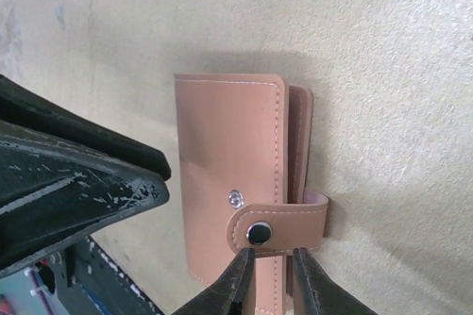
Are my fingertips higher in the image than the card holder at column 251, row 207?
No.
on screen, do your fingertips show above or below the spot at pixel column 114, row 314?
Above.
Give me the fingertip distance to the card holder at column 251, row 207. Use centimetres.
2.0 centimetres.
